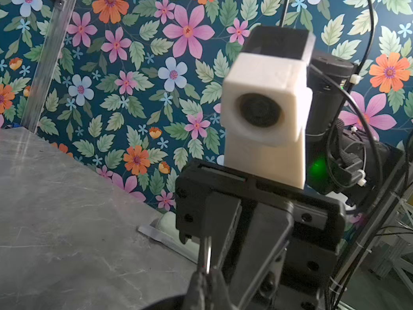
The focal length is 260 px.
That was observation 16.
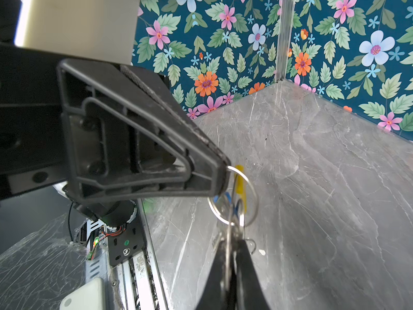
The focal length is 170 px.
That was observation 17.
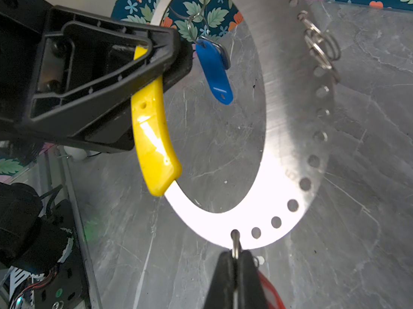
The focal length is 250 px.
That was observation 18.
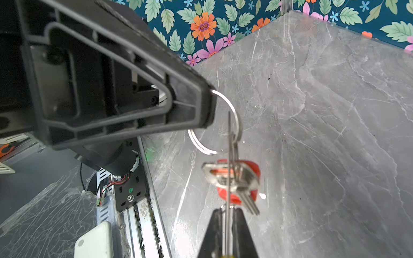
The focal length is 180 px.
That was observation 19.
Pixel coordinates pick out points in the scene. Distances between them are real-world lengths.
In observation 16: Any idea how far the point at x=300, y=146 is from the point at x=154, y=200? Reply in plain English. roughly 29.0 inches
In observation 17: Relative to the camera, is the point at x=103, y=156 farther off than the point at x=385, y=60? No.
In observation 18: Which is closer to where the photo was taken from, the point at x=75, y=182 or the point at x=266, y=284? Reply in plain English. The point at x=266, y=284, by the look of it.
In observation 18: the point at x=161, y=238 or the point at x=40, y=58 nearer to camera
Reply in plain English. It looks like the point at x=40, y=58 is nearer.
